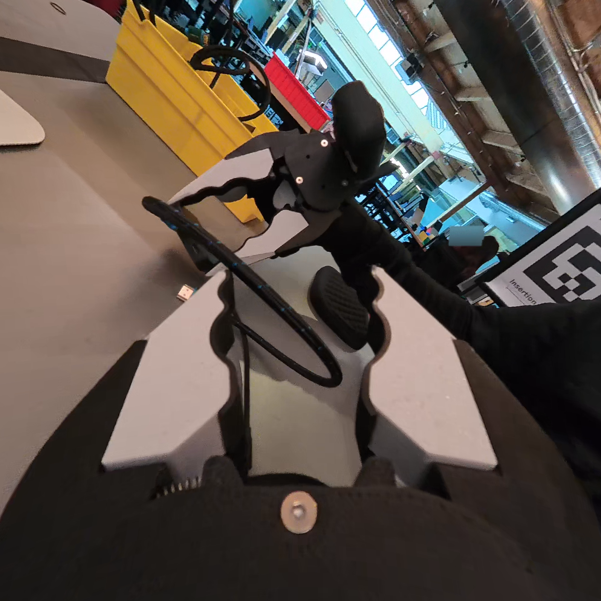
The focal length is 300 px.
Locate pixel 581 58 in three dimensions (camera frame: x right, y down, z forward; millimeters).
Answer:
(2872, -2482, 3098)

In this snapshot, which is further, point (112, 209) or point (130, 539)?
point (112, 209)

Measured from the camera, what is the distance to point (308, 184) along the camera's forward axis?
0.273 metres

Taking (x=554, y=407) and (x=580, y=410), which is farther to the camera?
(x=554, y=407)

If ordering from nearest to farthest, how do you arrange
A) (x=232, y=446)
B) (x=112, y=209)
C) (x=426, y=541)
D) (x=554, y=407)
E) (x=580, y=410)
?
(x=426, y=541) < (x=232, y=446) < (x=112, y=209) < (x=580, y=410) < (x=554, y=407)

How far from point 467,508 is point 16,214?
288mm

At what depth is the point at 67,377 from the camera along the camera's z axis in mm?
171

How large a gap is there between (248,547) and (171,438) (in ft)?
0.092

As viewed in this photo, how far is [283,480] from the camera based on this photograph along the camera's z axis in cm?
23.2

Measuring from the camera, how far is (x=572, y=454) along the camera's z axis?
31.5 cm

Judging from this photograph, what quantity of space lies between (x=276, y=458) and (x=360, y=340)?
0.873ft

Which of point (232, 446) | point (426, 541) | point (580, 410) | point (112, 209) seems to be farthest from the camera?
point (580, 410)

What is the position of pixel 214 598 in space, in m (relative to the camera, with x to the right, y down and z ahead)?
(-0.011, 0.040, 0.041)

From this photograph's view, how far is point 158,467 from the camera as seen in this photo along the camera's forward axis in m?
0.060

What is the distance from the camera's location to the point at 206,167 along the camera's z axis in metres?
0.434

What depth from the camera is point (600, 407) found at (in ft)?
1.023

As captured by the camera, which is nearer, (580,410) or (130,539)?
(130,539)

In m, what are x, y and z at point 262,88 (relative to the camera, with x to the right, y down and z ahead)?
(-0.198, -1.112, 1.589)

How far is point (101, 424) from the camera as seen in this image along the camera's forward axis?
0.219 feet

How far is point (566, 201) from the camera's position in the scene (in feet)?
14.076

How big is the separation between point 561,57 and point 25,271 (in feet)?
14.874

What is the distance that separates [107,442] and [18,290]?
17.5 cm

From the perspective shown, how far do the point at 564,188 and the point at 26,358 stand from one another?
5747 mm
